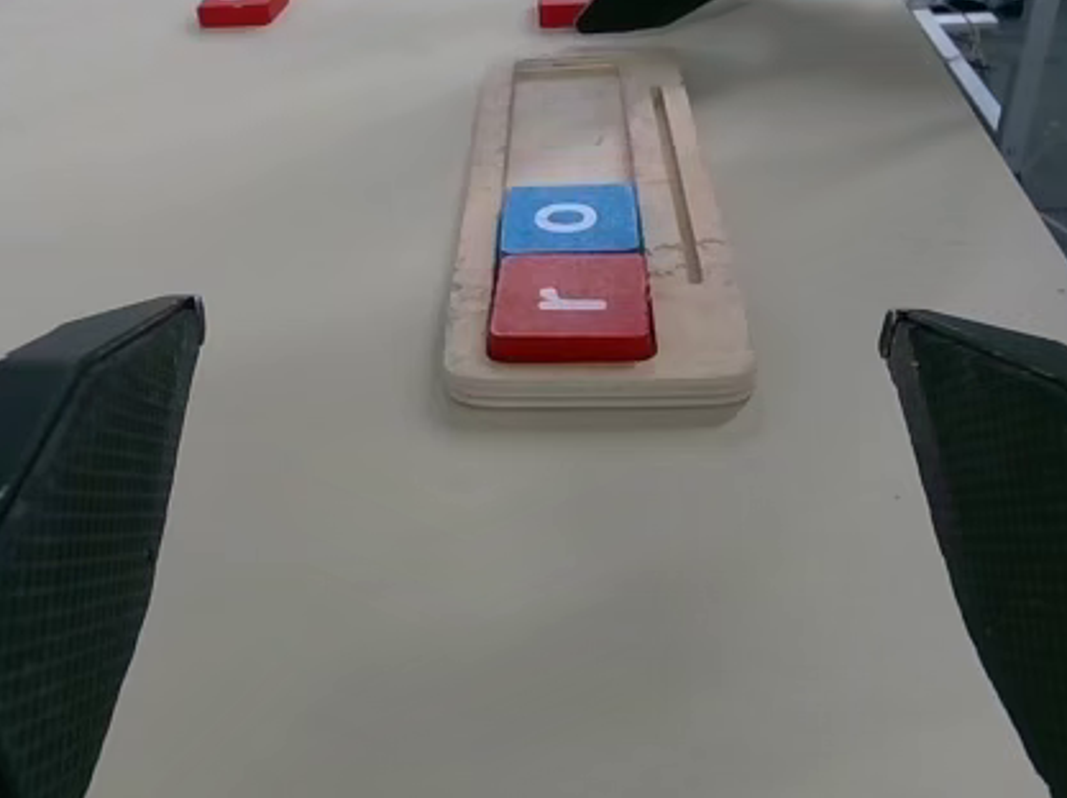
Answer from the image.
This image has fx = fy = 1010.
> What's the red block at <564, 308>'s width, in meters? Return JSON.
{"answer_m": 0.030}
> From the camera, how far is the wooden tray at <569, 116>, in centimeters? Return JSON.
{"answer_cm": 28.8}
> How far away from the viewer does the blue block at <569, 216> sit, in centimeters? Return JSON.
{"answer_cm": 23.0}
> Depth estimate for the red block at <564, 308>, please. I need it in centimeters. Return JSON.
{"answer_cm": 20.1}
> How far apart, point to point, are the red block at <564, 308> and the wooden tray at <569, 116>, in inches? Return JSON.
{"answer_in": 4.0}
